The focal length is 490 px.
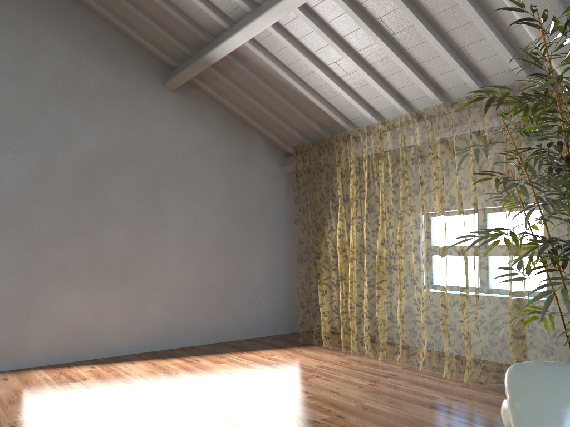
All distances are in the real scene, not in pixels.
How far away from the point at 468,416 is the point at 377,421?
66 cm

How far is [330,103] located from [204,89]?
5.52ft

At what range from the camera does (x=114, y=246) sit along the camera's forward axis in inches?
224

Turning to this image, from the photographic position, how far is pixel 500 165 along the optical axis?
11.9m

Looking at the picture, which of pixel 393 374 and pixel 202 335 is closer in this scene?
pixel 393 374

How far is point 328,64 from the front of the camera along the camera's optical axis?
5.03 meters

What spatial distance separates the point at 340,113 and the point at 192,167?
200cm

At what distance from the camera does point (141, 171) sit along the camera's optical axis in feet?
19.4

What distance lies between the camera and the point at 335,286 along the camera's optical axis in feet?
52.8

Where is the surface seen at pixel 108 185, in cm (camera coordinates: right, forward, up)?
(-203, 568, 32)

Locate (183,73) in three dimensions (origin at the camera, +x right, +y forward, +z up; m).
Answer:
(-1.16, 5.69, 1.62)

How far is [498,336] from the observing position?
37.6ft

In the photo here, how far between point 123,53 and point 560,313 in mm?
5302

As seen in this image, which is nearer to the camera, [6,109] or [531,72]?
[531,72]

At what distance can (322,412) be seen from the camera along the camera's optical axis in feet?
11.8

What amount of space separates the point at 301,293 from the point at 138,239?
465 inches

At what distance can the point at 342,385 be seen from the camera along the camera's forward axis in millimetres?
4317

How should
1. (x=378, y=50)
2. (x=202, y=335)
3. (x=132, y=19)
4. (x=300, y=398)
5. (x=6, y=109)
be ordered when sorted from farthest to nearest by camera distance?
(x=202, y=335) → (x=132, y=19) → (x=6, y=109) → (x=378, y=50) → (x=300, y=398)

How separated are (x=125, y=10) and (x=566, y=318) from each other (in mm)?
10120

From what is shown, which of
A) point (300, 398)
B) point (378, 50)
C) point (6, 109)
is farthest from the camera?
point (6, 109)

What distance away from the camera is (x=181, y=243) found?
20.2 ft

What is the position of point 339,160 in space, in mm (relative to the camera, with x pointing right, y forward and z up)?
(2736, 24882, 2651)

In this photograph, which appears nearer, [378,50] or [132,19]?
[378,50]
